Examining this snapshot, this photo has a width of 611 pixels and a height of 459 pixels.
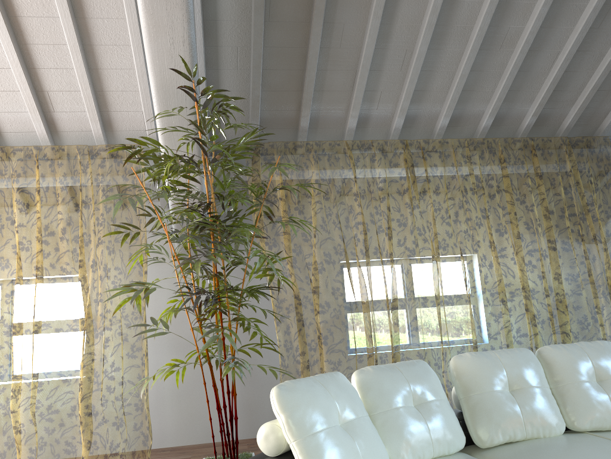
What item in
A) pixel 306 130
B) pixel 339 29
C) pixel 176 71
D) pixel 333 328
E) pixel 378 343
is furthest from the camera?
pixel 333 328

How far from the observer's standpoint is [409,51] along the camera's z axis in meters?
4.18

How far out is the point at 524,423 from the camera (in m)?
2.42

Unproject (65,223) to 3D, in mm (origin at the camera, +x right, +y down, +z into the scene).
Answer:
(-5224, -136, 11510)

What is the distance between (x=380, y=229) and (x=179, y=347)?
19.9ft

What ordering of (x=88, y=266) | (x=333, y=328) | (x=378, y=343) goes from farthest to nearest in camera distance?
(x=88, y=266) → (x=333, y=328) → (x=378, y=343)

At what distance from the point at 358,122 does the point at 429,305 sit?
5.80 metres

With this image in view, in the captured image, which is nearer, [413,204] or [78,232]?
[413,204]

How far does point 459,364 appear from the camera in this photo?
2570mm

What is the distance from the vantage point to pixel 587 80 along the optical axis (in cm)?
468

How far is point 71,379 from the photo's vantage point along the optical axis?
10.9m

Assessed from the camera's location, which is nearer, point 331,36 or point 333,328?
point 331,36

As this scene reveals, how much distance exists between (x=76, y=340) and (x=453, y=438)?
10.2m

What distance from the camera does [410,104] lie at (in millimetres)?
4625

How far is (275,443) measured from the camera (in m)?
1.97

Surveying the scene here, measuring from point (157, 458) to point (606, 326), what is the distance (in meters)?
7.58

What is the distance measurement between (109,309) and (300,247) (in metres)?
3.83

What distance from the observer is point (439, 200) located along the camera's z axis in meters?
10.3

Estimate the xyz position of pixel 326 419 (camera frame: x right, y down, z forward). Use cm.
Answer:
(8, 71, 198)

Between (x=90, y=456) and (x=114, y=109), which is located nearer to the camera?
(x=114, y=109)

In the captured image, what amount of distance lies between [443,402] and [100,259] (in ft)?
31.5

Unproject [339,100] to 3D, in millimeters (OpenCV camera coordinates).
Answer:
(291, -1095, 4484)

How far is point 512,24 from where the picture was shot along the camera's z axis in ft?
13.5
